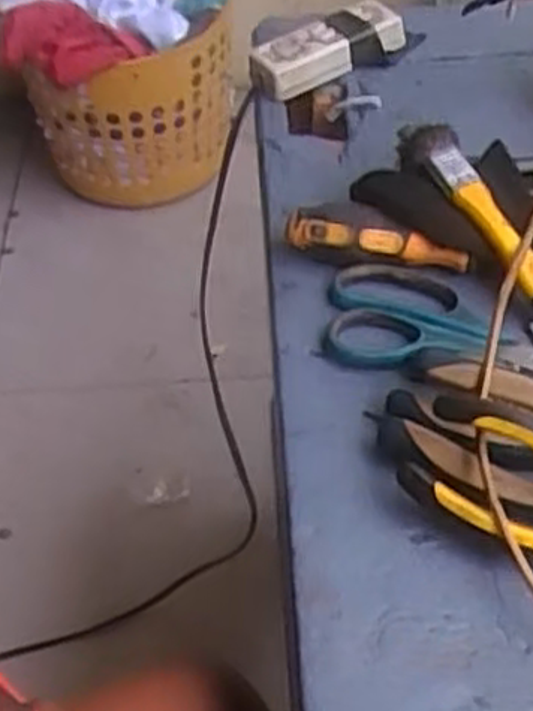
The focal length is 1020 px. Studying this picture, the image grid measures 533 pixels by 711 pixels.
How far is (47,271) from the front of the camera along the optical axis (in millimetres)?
1743

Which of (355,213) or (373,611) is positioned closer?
(373,611)

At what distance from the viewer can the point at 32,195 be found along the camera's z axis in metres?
1.88

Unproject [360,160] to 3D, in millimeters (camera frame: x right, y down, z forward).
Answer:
(62, -128, 679)

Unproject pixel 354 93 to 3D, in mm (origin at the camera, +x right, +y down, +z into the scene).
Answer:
(64, -191, 753)

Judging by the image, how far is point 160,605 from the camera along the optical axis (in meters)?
1.17

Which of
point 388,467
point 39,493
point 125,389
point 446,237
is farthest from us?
point 125,389

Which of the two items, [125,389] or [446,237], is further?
[125,389]

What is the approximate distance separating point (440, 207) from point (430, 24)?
0.28 metres

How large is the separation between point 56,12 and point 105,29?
7.8cm

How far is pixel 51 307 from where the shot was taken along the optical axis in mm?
1682

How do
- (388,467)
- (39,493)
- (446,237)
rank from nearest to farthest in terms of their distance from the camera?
(388,467) < (446,237) < (39,493)

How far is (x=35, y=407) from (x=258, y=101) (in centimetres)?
85.9

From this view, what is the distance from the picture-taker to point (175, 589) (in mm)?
1179

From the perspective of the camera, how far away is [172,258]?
169.6 centimetres

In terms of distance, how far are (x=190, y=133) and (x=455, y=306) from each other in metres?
1.24

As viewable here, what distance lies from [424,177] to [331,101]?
0.20 m

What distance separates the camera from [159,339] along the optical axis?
5.143 feet

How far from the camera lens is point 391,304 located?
0.57 metres

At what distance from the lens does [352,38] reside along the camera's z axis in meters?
0.78

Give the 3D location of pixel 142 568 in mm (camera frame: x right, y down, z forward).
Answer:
(-149, 257, 1229)

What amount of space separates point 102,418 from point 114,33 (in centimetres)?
59.5

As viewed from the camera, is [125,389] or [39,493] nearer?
[39,493]
